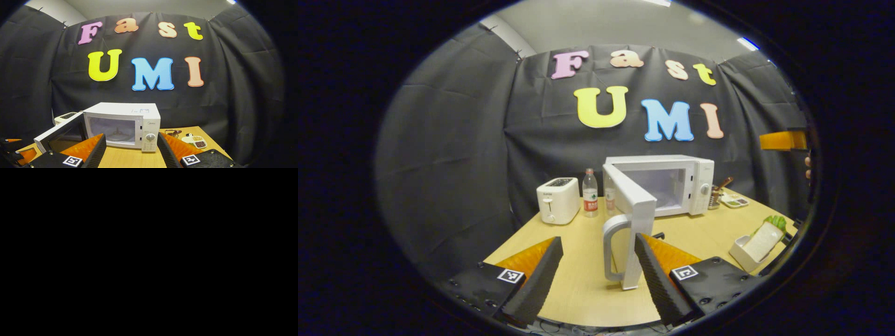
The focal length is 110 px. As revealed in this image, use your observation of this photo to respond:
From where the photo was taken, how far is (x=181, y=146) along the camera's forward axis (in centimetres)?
10.1

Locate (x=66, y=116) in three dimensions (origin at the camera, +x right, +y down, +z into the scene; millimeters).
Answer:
(-561, 251, 506)

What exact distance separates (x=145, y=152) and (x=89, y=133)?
0.32 m

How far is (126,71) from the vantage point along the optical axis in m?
0.82

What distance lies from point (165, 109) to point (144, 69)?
0.41 metres

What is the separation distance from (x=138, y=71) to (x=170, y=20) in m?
0.75

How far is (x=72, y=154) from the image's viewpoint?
60 mm

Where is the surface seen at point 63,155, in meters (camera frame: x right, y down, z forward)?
(-0.076, 0.075, 0.047)

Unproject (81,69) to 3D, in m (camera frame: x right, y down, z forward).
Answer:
(-0.621, -0.166, 0.801)

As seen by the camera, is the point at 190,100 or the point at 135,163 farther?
the point at 190,100

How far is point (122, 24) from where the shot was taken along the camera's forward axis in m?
0.87

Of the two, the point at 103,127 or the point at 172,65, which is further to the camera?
the point at 172,65

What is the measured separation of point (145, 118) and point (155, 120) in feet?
0.15

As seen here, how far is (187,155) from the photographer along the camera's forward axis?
78 millimetres

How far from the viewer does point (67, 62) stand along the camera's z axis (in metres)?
0.80

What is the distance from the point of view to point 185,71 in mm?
849

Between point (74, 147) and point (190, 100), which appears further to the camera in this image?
point (190, 100)

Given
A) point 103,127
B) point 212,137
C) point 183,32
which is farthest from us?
point 183,32

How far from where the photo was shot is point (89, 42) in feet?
2.73

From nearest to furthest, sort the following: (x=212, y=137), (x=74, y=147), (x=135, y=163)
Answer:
(x=74, y=147) → (x=135, y=163) → (x=212, y=137)

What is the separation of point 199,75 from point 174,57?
0.915ft

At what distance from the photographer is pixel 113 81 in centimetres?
81.0

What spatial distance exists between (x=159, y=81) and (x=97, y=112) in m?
0.54
